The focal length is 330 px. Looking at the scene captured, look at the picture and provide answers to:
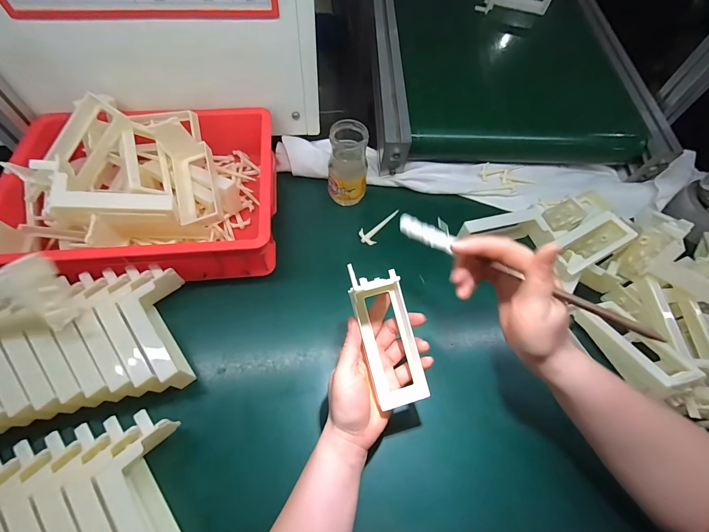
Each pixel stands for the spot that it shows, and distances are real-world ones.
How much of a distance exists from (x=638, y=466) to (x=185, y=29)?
70.4cm

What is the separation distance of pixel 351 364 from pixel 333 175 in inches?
11.67

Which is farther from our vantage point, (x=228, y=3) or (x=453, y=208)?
(x=453, y=208)

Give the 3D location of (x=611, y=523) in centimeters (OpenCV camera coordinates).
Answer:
(25.1, 25.1, 31.7)

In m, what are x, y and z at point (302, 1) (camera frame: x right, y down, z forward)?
(-0.066, -0.336, 0.413)

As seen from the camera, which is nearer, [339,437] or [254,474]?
[339,437]

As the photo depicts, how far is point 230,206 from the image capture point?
0.49 metres

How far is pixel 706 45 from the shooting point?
1.622ft

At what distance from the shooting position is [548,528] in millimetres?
326

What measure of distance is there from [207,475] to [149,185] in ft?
1.31

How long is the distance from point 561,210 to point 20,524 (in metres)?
0.70

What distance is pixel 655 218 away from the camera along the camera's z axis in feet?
1.63

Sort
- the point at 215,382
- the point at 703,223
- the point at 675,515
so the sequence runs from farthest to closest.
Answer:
the point at 703,223
the point at 215,382
the point at 675,515

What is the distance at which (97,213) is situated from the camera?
1.289 feet

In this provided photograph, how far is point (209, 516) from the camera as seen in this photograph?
1.097ft

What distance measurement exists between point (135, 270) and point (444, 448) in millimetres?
425

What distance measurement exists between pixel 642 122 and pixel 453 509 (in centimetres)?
65.5

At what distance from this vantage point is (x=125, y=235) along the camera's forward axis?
0.44 m

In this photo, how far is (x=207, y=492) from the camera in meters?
0.34

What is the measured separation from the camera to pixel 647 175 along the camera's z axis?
0.55 meters

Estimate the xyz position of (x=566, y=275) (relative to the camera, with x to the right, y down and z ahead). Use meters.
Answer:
(0.271, 0.012, 0.417)

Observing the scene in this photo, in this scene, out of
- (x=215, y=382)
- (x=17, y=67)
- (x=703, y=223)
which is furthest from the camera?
(x=703, y=223)
